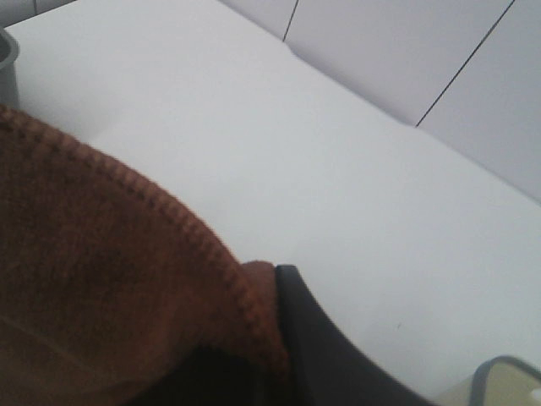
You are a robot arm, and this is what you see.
I'd like the distance from the camera to the spot at pixel <208, 148>. Round it.
59 centimetres.

How far back is the spot at pixel <376, 98> relative to the spot at pixel <279, 200>, as seen by the camera? Round it.
20 centimetres.

Distance of the spot at pixel <167, 126> from camera < 30 centimetres?
Nope.

What's the distance from my viewpoint to the spot at pixel <159, 108>? Round it.
62 centimetres.

Estimate depth: the spot at pixel <200, 35>. Round it.
75 centimetres.

At what distance from the camera does the spot at pixel <139, 66> appear? Round it.
66 centimetres.

